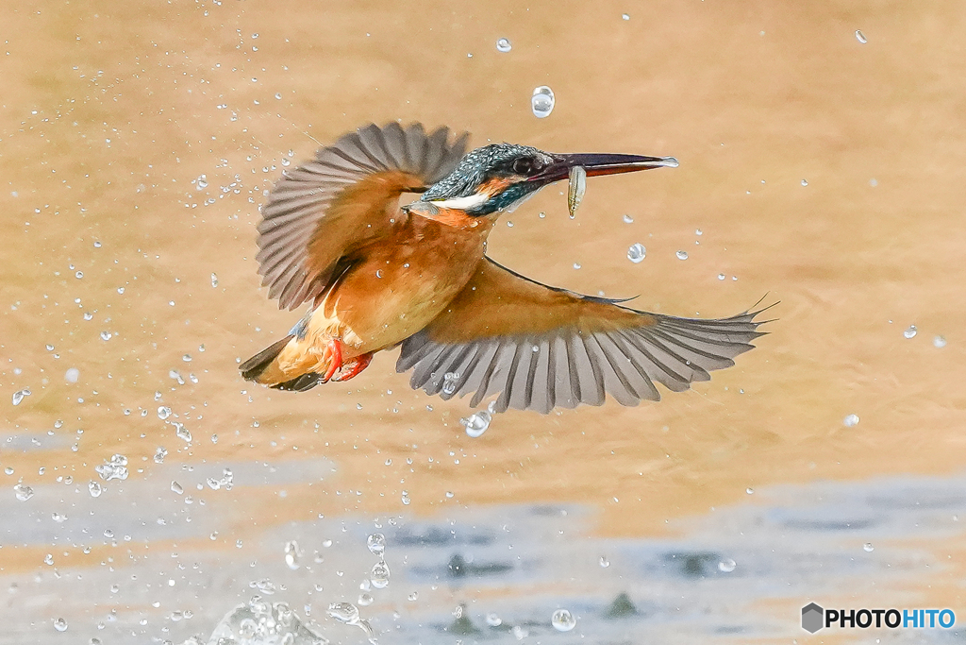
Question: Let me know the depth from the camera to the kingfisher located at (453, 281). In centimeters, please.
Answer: Depth: 42.7 centimeters.

